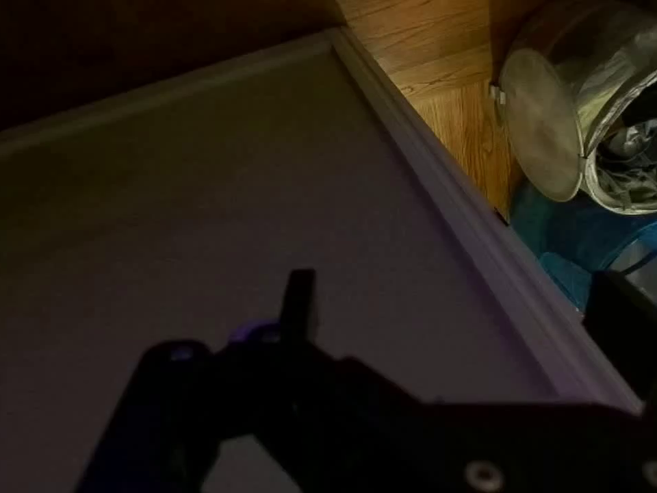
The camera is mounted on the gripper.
Of the lidded trash can at <632, 61> and the blue bin at <575, 229>, the one farther from the camera is the blue bin.
Of point <305, 195> and point <524, 66>, the one farther from the camera is point <524, 66>.
Of point <310, 263> and point <323, 335>, the one farther from the camera is point <310, 263>.
Of point <464, 371> and point <177, 56>, the one farther from the camera is point <177, 56>.
